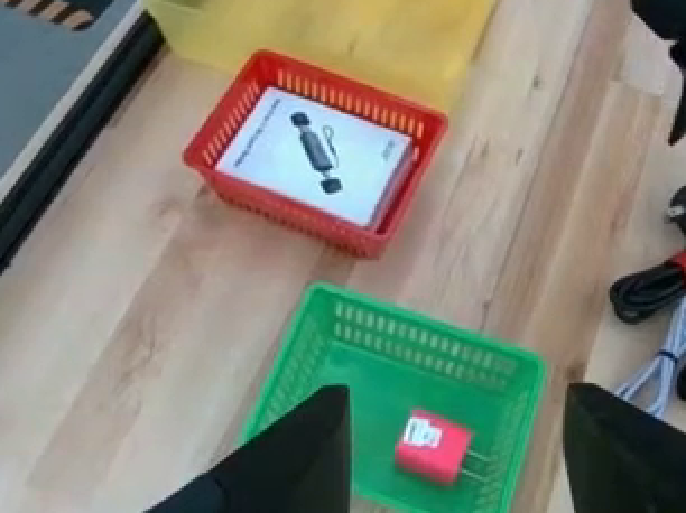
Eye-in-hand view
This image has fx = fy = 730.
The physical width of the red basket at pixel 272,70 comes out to 14.9 cm.
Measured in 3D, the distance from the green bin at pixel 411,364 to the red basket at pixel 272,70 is 24.0 cm.
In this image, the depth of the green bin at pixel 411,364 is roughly 48.1 cm.
